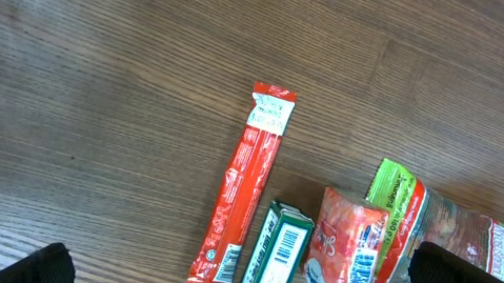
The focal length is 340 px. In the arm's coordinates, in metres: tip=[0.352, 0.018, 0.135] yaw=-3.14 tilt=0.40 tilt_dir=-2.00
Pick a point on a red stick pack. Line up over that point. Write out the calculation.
Red stick pack: at (246, 175)
Going straight down, the gripper lands at: (205, 168)
Offset right in the image ≈ 0.029 m
Offset up in the image ≈ -0.004 m
Image right, in the arm's axes = (cos(yaw), sin(yaw)) = (cos(-3.14), sin(-3.14)) = (-1.000, -0.002)
Image up, in the arm's axes = (-sin(yaw), cos(yaw)) = (0.002, -1.000)
Move = offset right × image right + offset up × image up = 0.029 × (-1.000, -0.002) + (-0.004) × (0.002, -1.000) = (-0.029, 0.004) m
Target = tip + move = (0.352, 0.018) + (-0.029, 0.004) = (0.323, 0.022) m
Length of the move = √((-0.029)² + 0.004²) = 0.029 m
Lined up to begin with (within 0.02 m)? 0.029 ≥ 0.02, so no
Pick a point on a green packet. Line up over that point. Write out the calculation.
Green packet: at (283, 238)
Going straight down, the gripper lands at: (205, 168)
Offset right in the image ≈ 0.049 m
Offset up in the image ≈ -0.042 m
Image right, in the arm's axes = (cos(yaw), sin(yaw)) = (cos(-3.14), sin(-3.14)) = (-1.000, -0.002)
Image up, in the arm's axes = (-sin(yaw), cos(yaw)) = (0.002, -1.000)
Move = offset right × image right + offset up × image up = 0.049 × (-1.000, -0.002) + (-0.042) × (0.002, -1.000) = (-0.049, 0.042) m
Target = tip + move = (0.352, 0.018) + (-0.049, 0.042) = (0.303, 0.060) m
Length of the move = √((-0.049)² + 0.042²) = 0.065 m
Lined up to begin with (within 0.02 m)? 0.065 ≥ 0.02, so no
